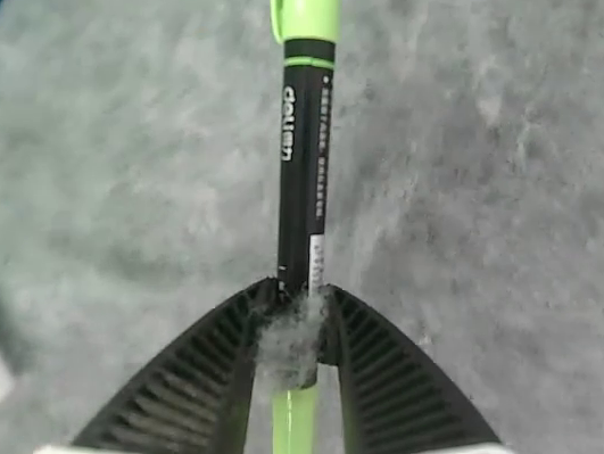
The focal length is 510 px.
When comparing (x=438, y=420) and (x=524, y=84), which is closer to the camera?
(x=438, y=420)

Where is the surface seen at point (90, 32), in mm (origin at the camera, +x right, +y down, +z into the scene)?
(-62, -57, 154)

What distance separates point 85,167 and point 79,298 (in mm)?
43

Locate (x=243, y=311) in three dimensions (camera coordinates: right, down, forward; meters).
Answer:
(-0.013, 0.019, 0.120)

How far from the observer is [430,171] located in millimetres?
162

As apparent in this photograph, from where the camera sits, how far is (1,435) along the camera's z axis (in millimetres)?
186

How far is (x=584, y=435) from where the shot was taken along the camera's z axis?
184mm

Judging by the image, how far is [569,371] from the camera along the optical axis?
0.584 feet

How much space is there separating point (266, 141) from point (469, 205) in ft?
0.23

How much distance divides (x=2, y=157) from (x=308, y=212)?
0.345ft

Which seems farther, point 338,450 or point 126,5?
point 338,450

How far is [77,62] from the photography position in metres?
0.16

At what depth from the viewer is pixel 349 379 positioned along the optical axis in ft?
0.34

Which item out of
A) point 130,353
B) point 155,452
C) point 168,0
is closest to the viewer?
point 155,452

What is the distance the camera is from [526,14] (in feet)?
0.49

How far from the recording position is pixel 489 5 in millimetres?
150

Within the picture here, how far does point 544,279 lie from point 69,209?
156mm

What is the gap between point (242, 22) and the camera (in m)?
0.15

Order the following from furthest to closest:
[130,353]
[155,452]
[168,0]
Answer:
1. [130,353]
2. [168,0]
3. [155,452]

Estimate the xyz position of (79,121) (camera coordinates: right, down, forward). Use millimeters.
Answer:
(-67, -32, 160)

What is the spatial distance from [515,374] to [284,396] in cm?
9.5

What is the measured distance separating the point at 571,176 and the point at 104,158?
0.15m
